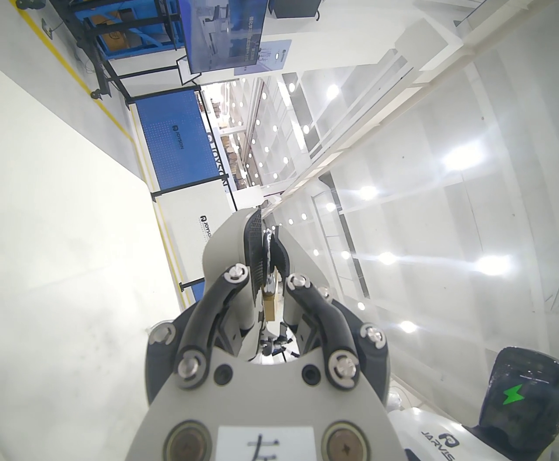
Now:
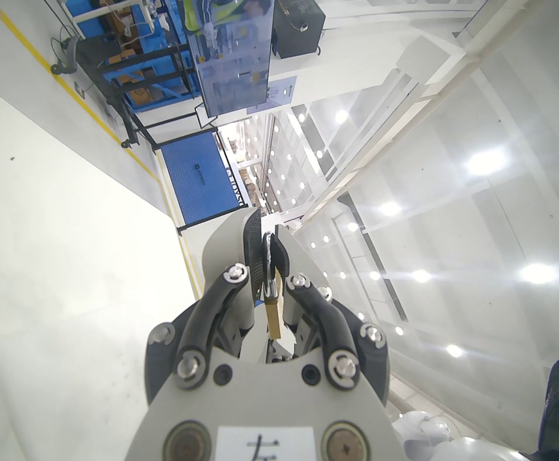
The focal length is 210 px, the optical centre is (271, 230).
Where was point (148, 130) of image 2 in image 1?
[122, 80]
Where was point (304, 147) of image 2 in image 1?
[291, 120]
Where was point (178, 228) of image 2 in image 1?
[152, 194]
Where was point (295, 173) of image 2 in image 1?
[279, 146]
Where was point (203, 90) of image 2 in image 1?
[187, 42]
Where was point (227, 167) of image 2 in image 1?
[208, 132]
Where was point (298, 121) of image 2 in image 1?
[287, 90]
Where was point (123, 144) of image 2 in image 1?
[93, 94]
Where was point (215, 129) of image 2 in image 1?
[197, 87]
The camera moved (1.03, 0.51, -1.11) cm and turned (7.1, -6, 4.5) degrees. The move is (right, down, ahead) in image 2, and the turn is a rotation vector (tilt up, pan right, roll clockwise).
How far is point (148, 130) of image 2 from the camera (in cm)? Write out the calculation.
Match in image 1: (122, 80)
Lens distortion: too large to triangulate
Depth ≈ 301.8 cm
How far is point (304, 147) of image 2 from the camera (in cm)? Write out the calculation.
Match in image 1: (291, 120)
Lens distortion: small
Without the rotation = (291, 120) rotated by (-7.1, 6, -4.5) degrees = (304, 148)
Shift in y = 148 - 147 = 1 px, too small to triangulate
Depth ≈ 840.8 cm
